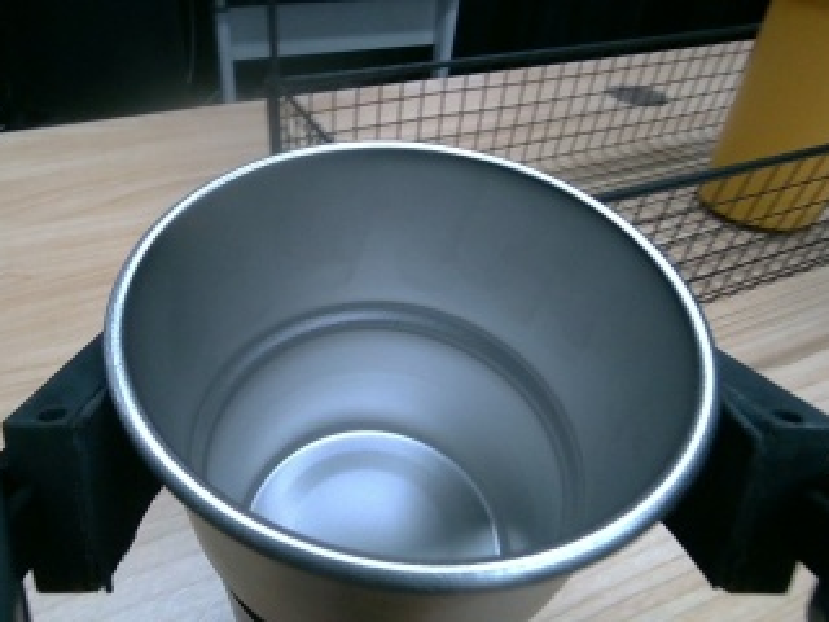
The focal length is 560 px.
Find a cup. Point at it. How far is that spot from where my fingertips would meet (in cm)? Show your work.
Where the fingertips would meet: at (379, 348), depth ≈ 11.4 cm
Cup: at (405, 377), depth ≈ 11.8 cm
Forward = object depth - fingertip depth = 11.8 - 11.4 = 0.4 cm
Right of the fingertips ≈ 0.6 cm
Down from the fingertips ≈ 0.6 cm
Total distance = √(forward² + right² + down²) = √(0.4² + 0.6² + 0.6²) = 0.9 cm
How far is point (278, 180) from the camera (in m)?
0.09
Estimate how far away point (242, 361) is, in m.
0.10
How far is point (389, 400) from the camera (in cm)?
12.3
